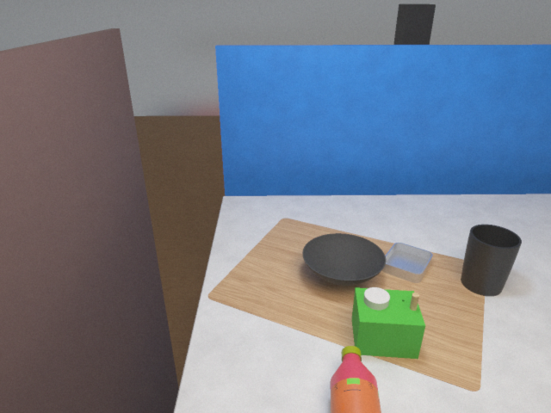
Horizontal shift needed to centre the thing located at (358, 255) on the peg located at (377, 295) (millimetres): 163 mm
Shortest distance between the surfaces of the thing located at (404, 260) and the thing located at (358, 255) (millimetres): 24 mm
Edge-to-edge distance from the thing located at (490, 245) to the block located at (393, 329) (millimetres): 167 mm
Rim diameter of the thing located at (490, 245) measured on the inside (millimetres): 80 mm
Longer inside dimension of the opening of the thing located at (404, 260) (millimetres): 93 mm
